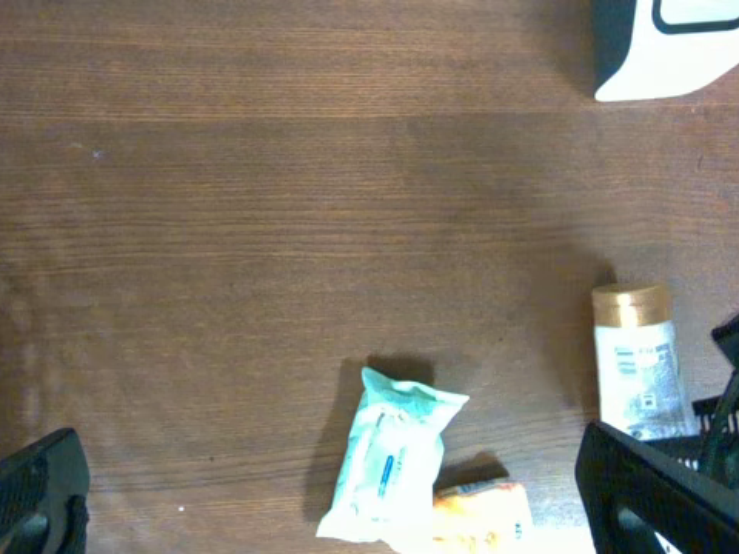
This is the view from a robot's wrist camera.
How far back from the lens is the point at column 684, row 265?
16.4 in
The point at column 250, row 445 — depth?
14.3 in
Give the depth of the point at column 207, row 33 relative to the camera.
14.1 in
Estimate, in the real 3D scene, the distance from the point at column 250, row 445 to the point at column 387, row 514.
4.3 in
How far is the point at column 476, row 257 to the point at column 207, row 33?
10.3 in
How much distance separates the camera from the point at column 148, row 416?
13.9 in
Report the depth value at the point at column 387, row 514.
13.8 in
